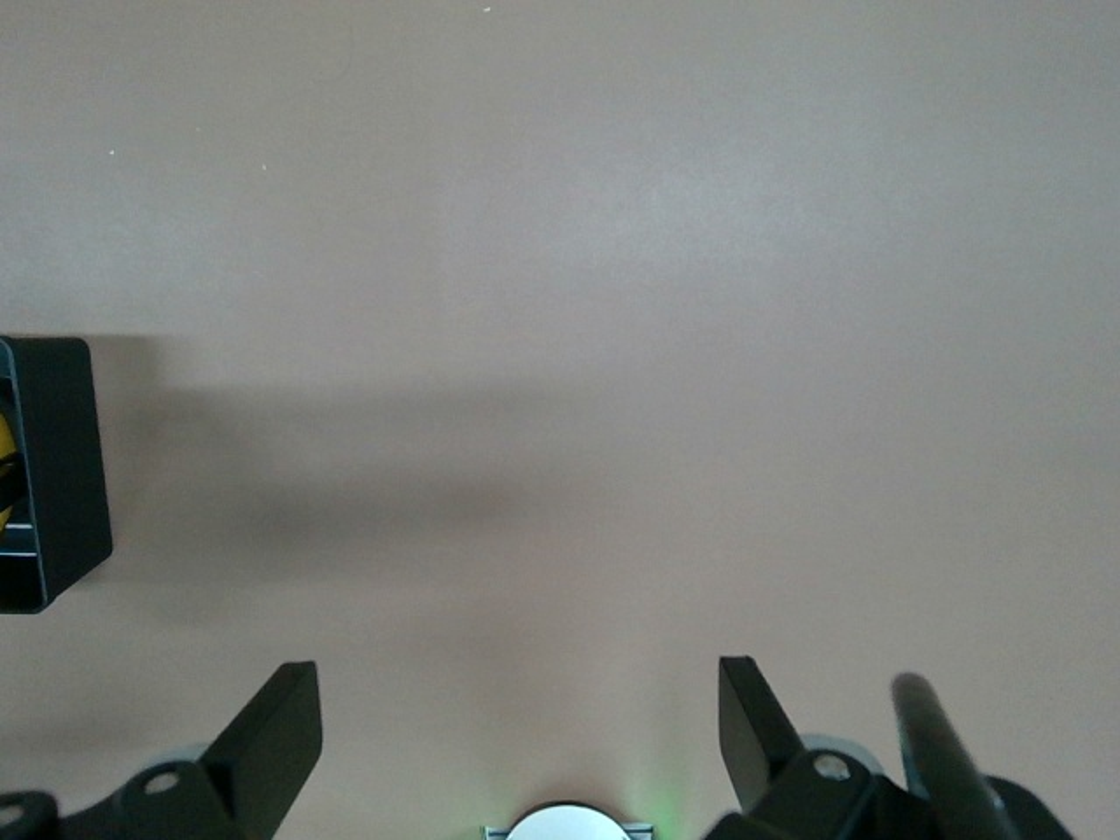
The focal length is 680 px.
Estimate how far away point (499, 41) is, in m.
0.578
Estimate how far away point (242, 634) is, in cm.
70.0
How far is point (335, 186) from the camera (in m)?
0.606
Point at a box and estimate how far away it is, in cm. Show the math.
Location: (53, 475)
Edge pixels: (56, 338), (56, 597)
Apparent span = 597 - 338 = 259 px
Physical span ≈ 22.8 cm
Distance from the camera = focal length · physical span / apparent span = 680 · 22.8 / 259 = 59.9 cm
